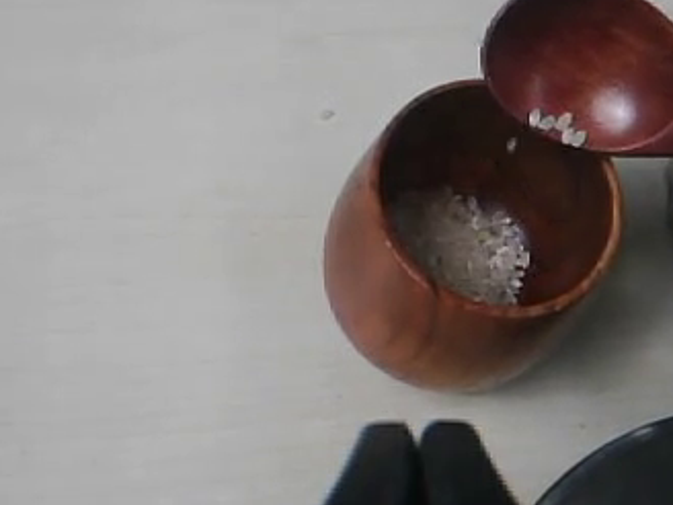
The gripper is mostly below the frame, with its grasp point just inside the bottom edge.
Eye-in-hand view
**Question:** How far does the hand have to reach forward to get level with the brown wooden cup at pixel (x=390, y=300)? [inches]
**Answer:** 4.9 inches

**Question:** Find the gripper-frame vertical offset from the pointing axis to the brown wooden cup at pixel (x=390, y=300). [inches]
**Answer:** down: 1.2 inches

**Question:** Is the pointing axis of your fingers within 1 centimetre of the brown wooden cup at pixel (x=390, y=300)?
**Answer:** no

